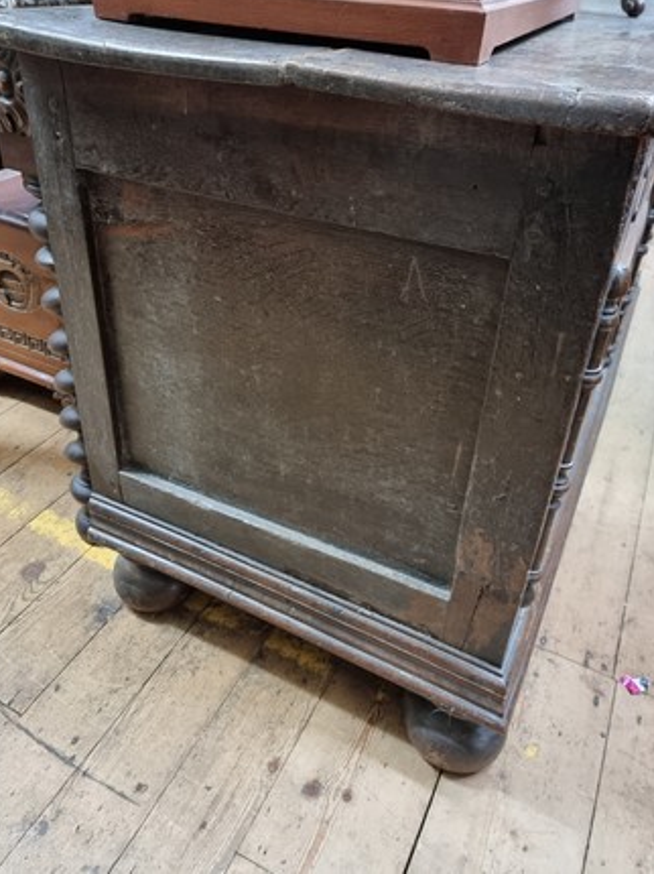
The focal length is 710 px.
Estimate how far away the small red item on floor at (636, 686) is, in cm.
108.0
